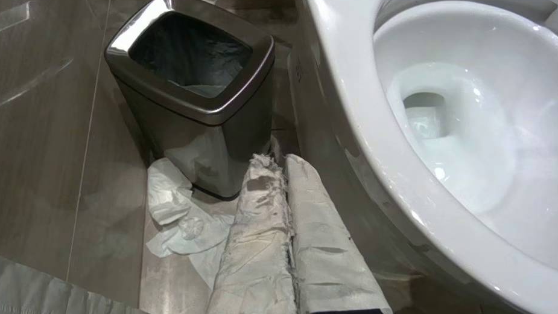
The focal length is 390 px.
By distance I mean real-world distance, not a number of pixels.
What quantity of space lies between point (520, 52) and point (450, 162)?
16.6 cm

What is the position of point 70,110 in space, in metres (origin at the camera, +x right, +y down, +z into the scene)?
(-0.256, -0.058, 0.464)

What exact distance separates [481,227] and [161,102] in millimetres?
412

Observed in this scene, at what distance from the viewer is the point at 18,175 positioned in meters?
0.347

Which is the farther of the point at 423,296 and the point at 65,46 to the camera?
the point at 423,296

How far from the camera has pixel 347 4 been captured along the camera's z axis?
453 mm

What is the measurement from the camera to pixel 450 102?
602mm

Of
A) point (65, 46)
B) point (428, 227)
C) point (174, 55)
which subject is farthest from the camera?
point (174, 55)

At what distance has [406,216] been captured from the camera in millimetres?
337

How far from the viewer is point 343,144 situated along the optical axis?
394 millimetres

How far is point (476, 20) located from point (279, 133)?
0.427 m

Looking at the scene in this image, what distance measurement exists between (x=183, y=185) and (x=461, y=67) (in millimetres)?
497

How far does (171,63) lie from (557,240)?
591 millimetres

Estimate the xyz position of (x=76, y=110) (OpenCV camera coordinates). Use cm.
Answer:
(-25.6, -5.9, 47.9)

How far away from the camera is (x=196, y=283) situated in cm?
67.3

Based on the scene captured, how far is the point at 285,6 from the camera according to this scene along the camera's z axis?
102.5 cm

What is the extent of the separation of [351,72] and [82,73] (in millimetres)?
348

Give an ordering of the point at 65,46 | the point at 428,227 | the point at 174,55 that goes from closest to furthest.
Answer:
1. the point at 428,227
2. the point at 65,46
3. the point at 174,55

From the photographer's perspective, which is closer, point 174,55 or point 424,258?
point 424,258

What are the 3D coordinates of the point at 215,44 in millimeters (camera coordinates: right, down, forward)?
(-103, -178, 629)

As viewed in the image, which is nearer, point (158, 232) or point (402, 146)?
point (402, 146)

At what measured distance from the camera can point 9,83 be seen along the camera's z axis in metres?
0.345

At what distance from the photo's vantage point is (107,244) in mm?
538
